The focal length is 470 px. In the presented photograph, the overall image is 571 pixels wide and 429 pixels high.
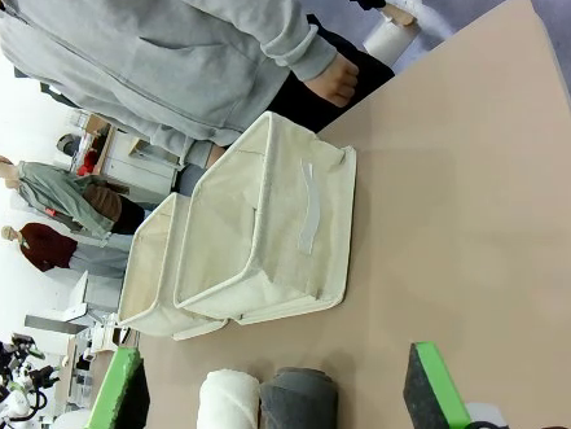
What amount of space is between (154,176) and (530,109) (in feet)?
13.799

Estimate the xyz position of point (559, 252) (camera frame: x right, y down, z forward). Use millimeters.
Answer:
(219, 28, 330)

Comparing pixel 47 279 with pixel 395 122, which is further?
pixel 47 279

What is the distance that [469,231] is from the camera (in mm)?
419

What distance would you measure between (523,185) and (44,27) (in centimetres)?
65.3

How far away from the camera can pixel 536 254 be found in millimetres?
349

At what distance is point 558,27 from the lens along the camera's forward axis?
1.257 m

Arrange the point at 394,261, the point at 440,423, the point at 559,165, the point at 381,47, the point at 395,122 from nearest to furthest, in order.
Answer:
1. the point at 440,423
2. the point at 559,165
3. the point at 394,261
4. the point at 395,122
5. the point at 381,47

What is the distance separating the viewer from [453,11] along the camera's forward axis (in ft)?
5.674

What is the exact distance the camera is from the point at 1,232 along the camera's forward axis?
5.018 metres

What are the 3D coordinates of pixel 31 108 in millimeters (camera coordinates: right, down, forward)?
(-3468, -1488, 5690)

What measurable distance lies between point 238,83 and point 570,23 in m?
1.177

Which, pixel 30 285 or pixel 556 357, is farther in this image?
pixel 30 285

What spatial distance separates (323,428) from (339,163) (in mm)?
338

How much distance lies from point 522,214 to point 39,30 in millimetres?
678

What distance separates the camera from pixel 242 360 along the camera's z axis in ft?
2.338

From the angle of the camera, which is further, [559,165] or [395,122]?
[395,122]

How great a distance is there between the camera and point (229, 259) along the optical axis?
0.772m

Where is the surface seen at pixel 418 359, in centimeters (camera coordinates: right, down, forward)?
(3.8, 4.1, 12.5)

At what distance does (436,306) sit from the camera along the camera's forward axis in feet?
1.394

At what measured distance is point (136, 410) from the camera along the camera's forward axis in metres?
0.120

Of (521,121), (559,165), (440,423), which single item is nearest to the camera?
(440,423)

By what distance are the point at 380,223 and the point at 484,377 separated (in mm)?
229
